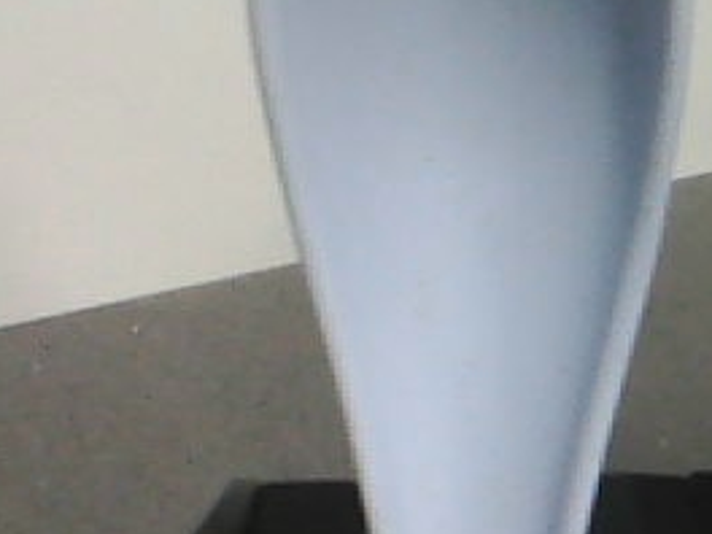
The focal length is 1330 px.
1. Tell me if the spot at 120,459 is farther away than the pale blue spoon at pixel 465,184.
yes
2. Report the depth value at the spot at 14,424. Roughly is fine.
64 cm
3. What's the distance to the spot at 627,511 from the camera position? Roughly is fine.
11 cm
4. How far from the camera would you say the spot at 467,198 is? Roughly is fine.
11 cm
5. Which of these is closer to the viewer: the spot at 52,319 or the spot at 413,289?
the spot at 413,289
6. At what distance from the camera does the spot at 535,219 appear? Roughly is fine.
11 cm
7. What's the spatial distance between the pale blue spoon at pixel 465,184 and the spot at 120,459? Roughly is fine.
52 cm
